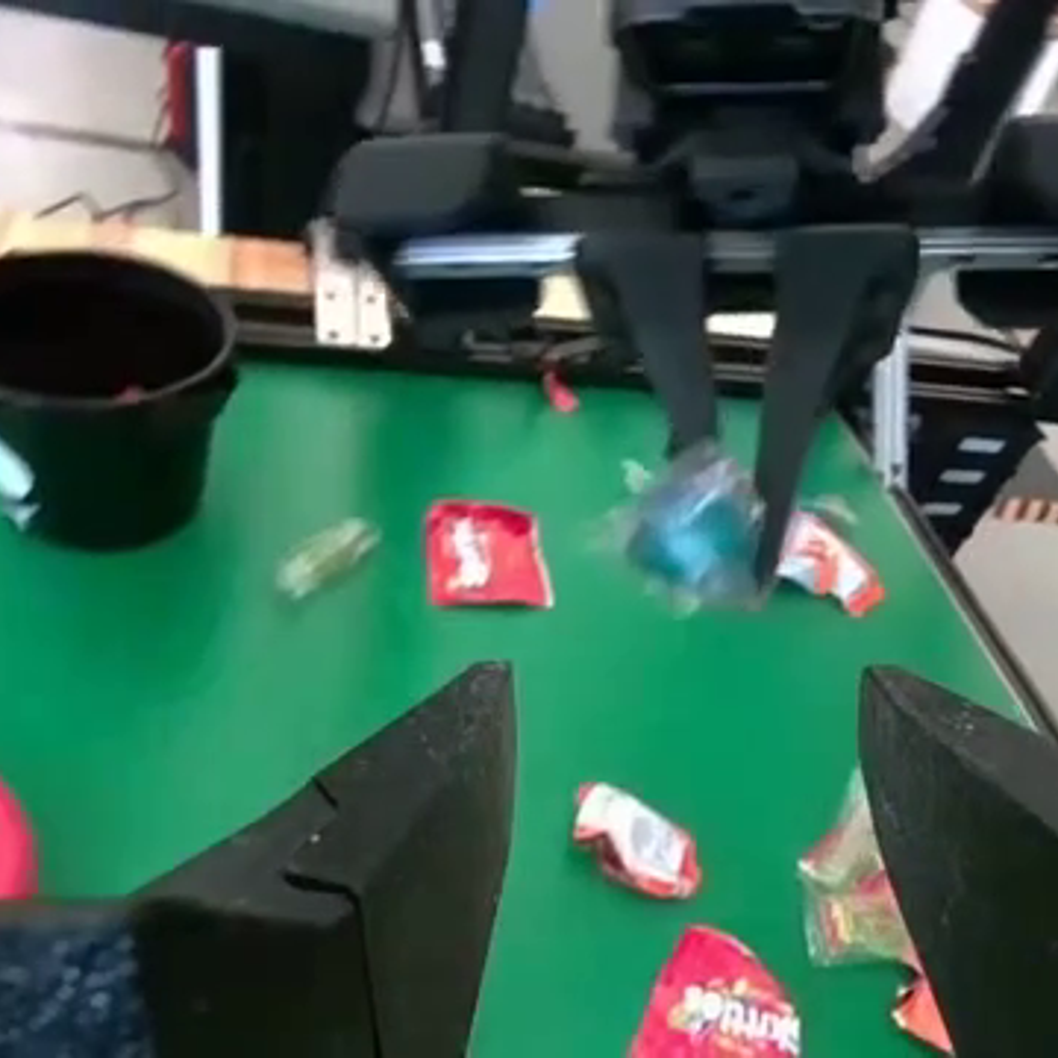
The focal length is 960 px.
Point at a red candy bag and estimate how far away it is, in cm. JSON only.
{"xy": [483, 533], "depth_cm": 60.8}
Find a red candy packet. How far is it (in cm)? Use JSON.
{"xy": [627, 833], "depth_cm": 46.5}
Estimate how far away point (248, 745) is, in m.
0.468
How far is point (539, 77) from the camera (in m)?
1.047
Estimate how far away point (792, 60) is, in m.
0.201
